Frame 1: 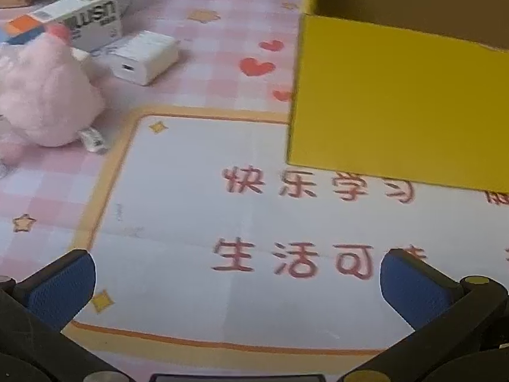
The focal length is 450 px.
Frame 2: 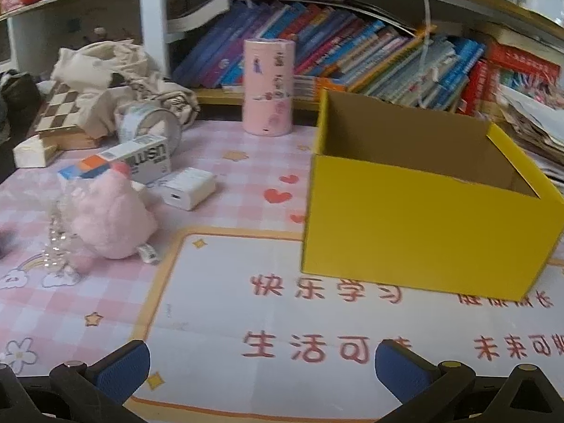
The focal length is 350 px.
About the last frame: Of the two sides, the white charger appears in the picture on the left.
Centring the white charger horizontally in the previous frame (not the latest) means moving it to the right.
